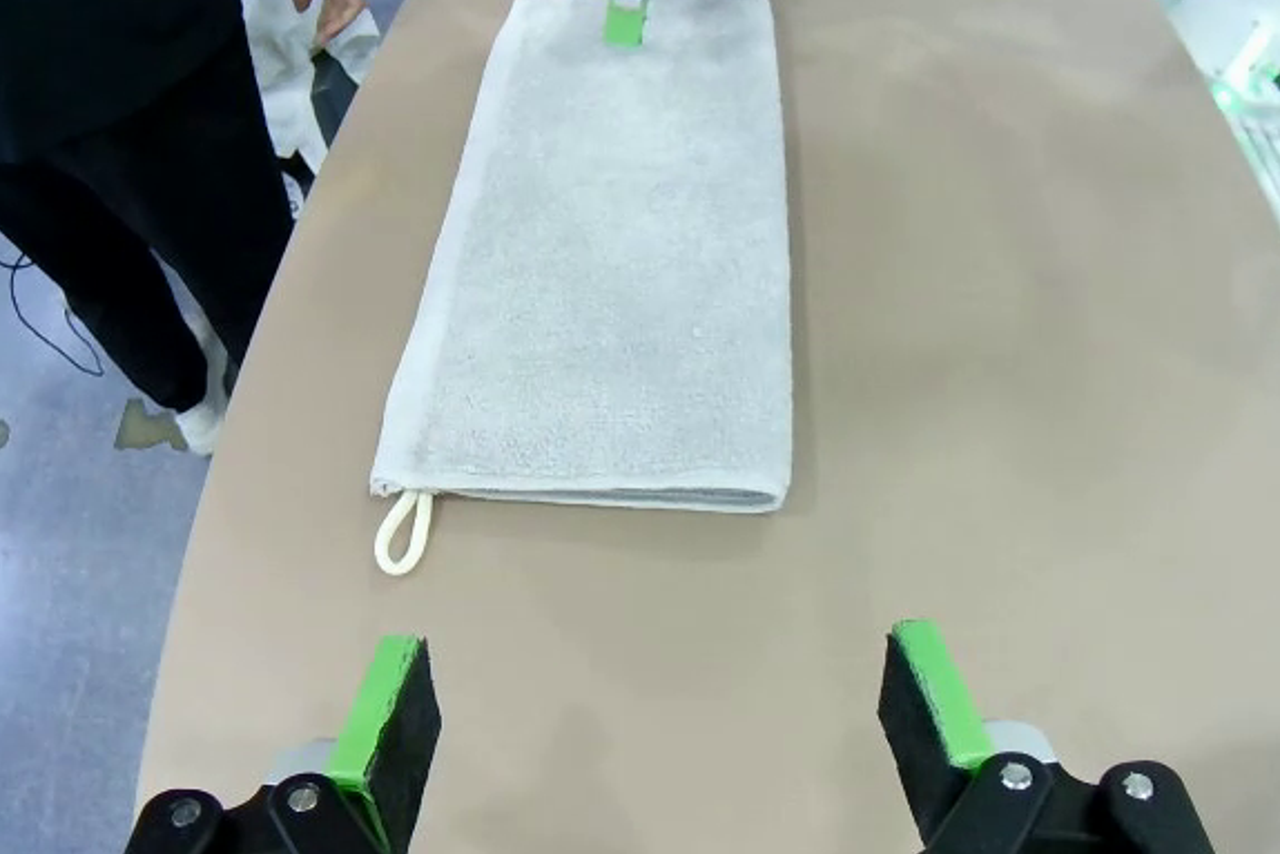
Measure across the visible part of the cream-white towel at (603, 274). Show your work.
Actual span ≈ 17.8 cm
Opposite edges: (426, 281), (789, 268)
Span in pixels = sqrt((789 - 426)^2 + (281 - 268)^2) = 363 px
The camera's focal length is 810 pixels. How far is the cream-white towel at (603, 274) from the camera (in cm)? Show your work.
Depth = focal length * actual span / span in pixels = 810 * 17.8 / 363 = 39.7 cm
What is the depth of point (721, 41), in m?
0.473
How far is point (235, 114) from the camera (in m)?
0.629
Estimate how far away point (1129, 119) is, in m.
0.443
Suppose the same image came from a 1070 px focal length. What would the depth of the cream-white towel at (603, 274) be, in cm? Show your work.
Depth = focal length * actual span / span in pixels = 1070 * 17.8 / 363 = 52.5 cm
